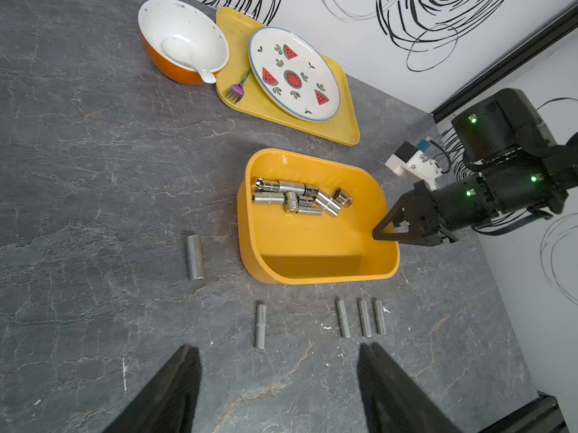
Horizontally in the camera view, the space between the short socket located at [341, 196] and the thin socket located at [194, 239] lies on which side of the short socket located at [341, 196], right or left?
=> left
Leaving out the nearer of the thin socket located at [194, 239] and the short socket located at [341, 196] to the camera, is the short socket located at [341, 196] the one left?
=> yes
If a wiper moved rightward across the whole photo, which would it pass later, the short socket located at [341, 196] or the thin socket located at [194, 239]?
=> the short socket
To stretch a string straight from the camera to one object, which needs the shorter string, the thin socket located at [194, 239] or the short socket located at [341, 196]?
=> the thin socket
